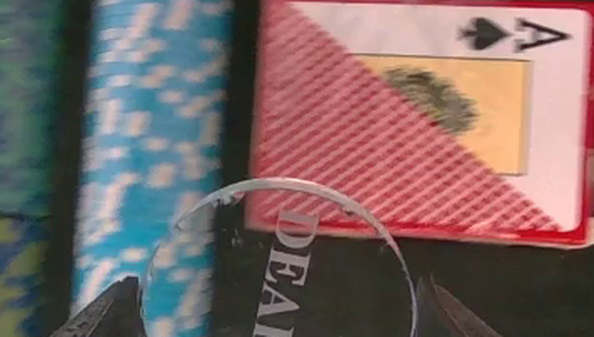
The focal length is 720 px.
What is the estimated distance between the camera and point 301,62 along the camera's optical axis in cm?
20.1

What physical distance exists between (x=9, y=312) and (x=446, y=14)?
0.489 feet

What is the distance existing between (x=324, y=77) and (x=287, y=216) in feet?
0.221

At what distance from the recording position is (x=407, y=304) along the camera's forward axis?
0.136 m

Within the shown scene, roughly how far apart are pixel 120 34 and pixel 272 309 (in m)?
0.102

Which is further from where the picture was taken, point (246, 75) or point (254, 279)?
point (246, 75)

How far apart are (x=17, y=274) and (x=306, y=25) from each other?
109 mm

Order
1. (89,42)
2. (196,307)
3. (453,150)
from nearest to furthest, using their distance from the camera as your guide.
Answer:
(196,307), (453,150), (89,42)

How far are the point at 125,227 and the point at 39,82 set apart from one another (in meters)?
0.054

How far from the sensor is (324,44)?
20.1 centimetres

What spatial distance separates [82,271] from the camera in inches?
7.90

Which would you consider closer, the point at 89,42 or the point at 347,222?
the point at 347,222

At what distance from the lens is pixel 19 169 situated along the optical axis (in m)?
0.208

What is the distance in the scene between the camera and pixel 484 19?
197 mm

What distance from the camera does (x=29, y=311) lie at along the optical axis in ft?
0.684

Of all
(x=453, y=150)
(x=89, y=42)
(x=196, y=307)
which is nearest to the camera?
(x=196, y=307)

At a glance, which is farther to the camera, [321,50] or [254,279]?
[321,50]

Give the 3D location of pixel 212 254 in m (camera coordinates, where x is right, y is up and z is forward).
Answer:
(-0.017, -0.017, 0.139)

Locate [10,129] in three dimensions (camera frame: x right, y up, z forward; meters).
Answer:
(-0.083, 0.011, 0.207)

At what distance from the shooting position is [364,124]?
7.78 inches

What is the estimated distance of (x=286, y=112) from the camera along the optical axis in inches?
7.89

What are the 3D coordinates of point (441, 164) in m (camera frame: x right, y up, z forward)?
(0.039, 0.001, 0.194)

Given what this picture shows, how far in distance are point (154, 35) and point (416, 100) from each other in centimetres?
7.3
